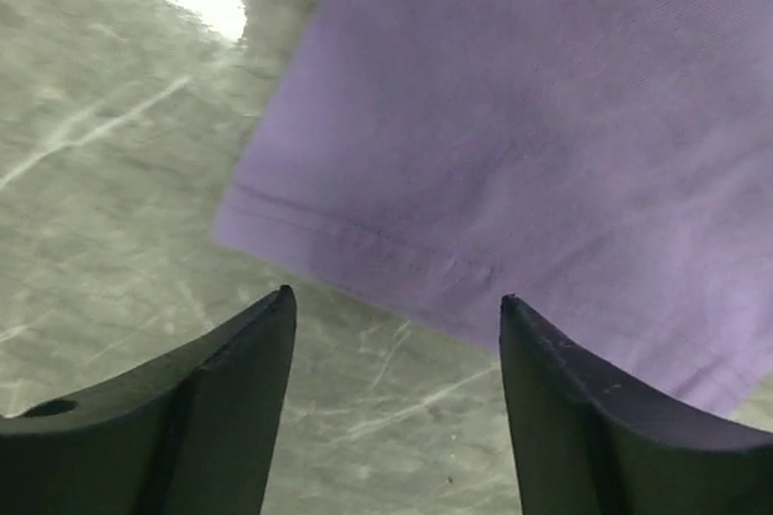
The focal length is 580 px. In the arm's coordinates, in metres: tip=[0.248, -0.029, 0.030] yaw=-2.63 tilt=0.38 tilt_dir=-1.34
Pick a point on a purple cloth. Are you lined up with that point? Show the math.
Purple cloth: at (601, 100)
Where the gripper would land: (390, 257)
Error right in the image ≈ 0.054 m
Error up in the image ≈ 0.048 m
Image right, in the arm's axes = (cos(yaw), sin(yaw)) = (cos(-2.63), sin(-2.63)) = (-0.872, -0.490)
Image up, in the arm's axes = (-sin(yaw), cos(yaw)) = (0.490, -0.872)
Move = error right × image right + error up × image up = 0.054 × (-0.872, -0.490) + 0.048 × (0.490, -0.872) = (-0.024, -0.068) m
Goal = tip + move = (0.248, -0.029) + (-0.024, -0.068) = (0.224, -0.097) m
Length of the move = √((-0.024)² + (-0.068)²) = 0.072 m
Lined up (within 0.02 m)? 0.072 ≥ 0.02, so no
